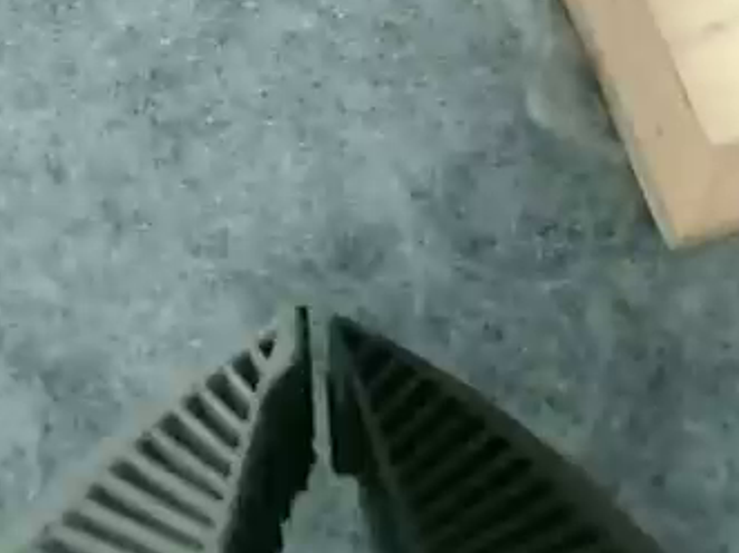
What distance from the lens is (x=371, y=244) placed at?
161 mm

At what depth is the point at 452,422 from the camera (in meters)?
0.11

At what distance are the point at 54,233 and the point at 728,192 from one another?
0.350ft

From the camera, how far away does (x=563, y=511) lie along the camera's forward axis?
95mm

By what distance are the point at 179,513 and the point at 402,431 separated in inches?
0.98

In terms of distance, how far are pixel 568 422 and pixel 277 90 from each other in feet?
0.23

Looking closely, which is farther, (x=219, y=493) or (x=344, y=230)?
(x=344, y=230)

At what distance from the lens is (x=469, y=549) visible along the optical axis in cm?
9.1

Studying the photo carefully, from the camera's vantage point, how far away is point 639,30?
15.1 cm

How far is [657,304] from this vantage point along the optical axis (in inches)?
6.04

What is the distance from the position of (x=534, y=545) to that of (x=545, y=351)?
6.6 cm

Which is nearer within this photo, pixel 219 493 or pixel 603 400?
pixel 219 493

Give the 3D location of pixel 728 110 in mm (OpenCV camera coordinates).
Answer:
(54, -25, 149)

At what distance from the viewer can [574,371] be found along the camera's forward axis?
0.506ft

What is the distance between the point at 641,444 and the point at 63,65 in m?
0.11

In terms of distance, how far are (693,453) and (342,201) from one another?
0.216ft

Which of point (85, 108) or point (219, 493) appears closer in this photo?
point (219, 493)

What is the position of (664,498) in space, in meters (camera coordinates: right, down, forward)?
(0.044, 0.033, 0.152)

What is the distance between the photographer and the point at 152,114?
16.7cm

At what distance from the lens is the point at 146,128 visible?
0.17m

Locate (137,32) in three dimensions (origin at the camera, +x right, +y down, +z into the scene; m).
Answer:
(-0.039, -0.041, 0.168)
